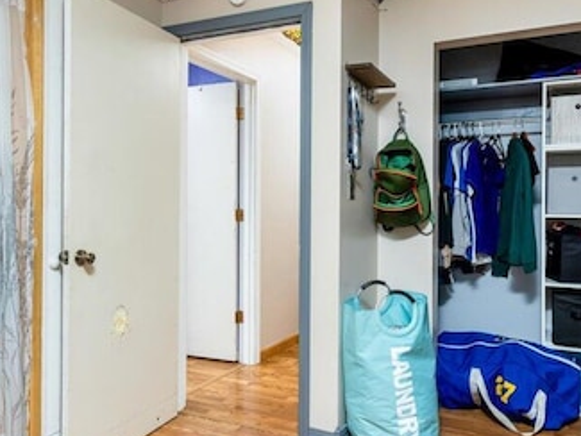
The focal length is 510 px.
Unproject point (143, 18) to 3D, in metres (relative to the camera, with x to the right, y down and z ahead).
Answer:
(-0.76, -1.04, 2.65)

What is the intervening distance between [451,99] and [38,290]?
8.58ft

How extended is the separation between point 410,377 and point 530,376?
838 mm

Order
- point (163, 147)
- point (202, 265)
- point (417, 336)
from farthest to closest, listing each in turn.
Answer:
point (202, 265) > point (163, 147) > point (417, 336)

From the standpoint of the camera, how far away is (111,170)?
229 cm

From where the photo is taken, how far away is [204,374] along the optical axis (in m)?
3.52

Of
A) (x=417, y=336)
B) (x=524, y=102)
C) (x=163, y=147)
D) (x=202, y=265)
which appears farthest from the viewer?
(x=202, y=265)

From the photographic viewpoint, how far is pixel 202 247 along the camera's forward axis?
12.5 ft

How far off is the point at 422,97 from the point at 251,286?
180cm

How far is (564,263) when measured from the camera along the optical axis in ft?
8.92

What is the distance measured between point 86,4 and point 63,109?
1.52 feet

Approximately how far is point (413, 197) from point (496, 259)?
765mm

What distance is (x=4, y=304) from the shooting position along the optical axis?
1997 millimetres

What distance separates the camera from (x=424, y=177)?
2702 mm

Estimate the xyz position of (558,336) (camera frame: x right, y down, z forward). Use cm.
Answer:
(147, 65, 274)

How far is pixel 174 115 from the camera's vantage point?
2.71 m

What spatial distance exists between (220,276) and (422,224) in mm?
1647

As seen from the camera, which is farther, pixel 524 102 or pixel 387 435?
pixel 524 102

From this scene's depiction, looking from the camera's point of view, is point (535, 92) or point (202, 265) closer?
point (535, 92)

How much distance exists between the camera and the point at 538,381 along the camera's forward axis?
103 inches

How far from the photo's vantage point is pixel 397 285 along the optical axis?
285 centimetres

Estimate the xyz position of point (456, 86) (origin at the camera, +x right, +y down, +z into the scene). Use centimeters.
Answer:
(101, -80, 303)

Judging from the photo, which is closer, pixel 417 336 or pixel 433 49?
pixel 417 336
